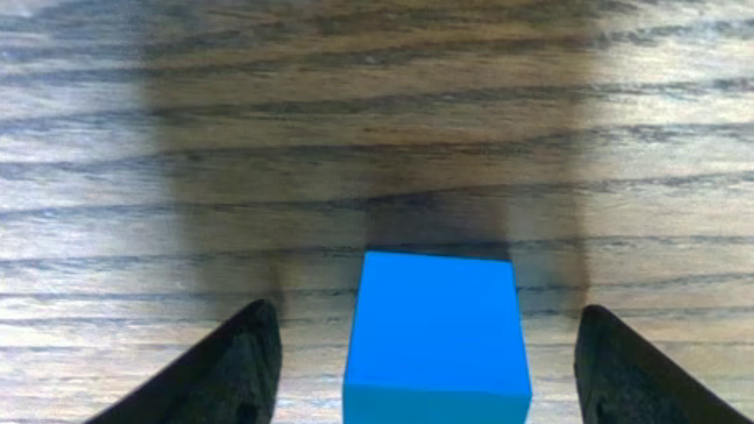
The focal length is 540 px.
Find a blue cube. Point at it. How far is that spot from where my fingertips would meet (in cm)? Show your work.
Where the fingertips would meet: pixel (426, 332), depth ≈ 9.9 cm
Blue cube: pixel (436, 383), depth ≈ 7.0 cm
Ahead = object depth - fingertip depth = 7.0 - 9.9 = -2.9 cm
Right of the fingertips ≈ 0.1 cm
Down from the fingertips ≈ -0.2 cm
Straight-line distance = sqrt(ahead^2 + right^2 + down^2) = sqrt((-2.9)^2 + 0.1^2 + (-0.2)^2) = 2.9 cm
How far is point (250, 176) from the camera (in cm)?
8.4
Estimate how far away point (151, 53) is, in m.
0.073
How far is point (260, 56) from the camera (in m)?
0.073
